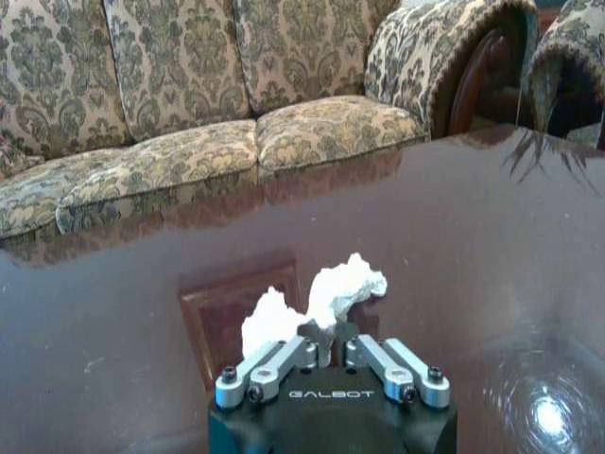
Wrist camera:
Looking at the point at column 205, row 270 and the point at column 425, row 130, what sits nearer the lens is the point at column 205, row 270.
The segment joining the point at column 502, row 115 and the point at column 205, row 270 has a length of 101.5 centimetres.
Relative to the camera, the point at column 415, row 324 sits at a depth of 23.2 centimetres.
The z-distance from the camera to the point at column 502, row 115 is 96.6 centimetres.
The point at column 201, row 212 sits 46.7 centimetres from the camera.
The point at column 471, row 49 is at a depth of 85.9 centimetres.
Taking depth into account, the point at column 241, row 249 and the point at column 201, row 212 are 13.8 centimetres apart.
